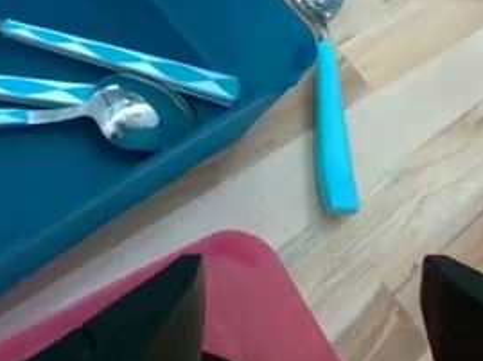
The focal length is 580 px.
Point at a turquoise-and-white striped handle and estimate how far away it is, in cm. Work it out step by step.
Location: (201, 83)
Edges: (0, 30), (238, 93)
Apparent size = sqrt((238 - 0)**2 + (93 - 30)**2) = 246 px
Physical size ~ 12.1 cm
Depth = focal length * physical size / apparent size = 580 * 12.1 / 246 = 28.5 cm
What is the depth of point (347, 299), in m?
0.297
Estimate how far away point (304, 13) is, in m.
0.374
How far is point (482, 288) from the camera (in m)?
0.089
